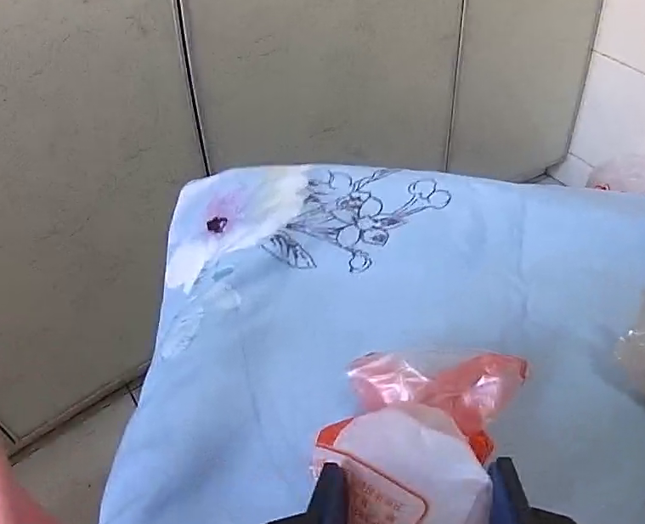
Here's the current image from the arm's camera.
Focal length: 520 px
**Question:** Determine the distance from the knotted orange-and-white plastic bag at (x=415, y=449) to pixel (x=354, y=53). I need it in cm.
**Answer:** Close to 60.7 cm.

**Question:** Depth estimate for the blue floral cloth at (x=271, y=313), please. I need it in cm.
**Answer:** It's about 20.3 cm away.

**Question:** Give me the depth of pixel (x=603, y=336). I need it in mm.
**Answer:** 185 mm or so.

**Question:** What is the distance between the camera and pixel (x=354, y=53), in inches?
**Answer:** Pixel (x=354, y=53) sits about 24.9 in away.

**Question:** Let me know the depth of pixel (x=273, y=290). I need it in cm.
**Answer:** It's about 21.1 cm away.

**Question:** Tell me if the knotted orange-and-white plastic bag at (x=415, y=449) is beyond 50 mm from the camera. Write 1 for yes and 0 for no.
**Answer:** 1

